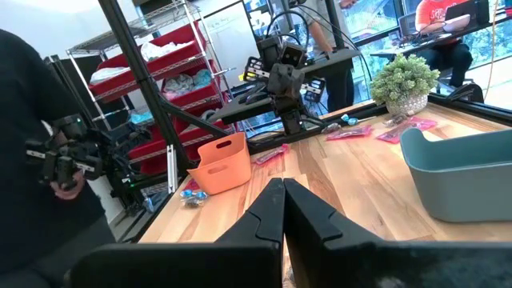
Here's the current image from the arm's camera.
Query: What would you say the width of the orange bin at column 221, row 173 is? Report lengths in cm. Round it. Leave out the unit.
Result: 14
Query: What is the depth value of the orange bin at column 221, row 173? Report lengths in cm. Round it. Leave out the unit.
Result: 58
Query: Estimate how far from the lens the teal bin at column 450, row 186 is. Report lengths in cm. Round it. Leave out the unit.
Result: 27
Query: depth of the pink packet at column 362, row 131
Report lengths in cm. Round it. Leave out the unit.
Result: 64
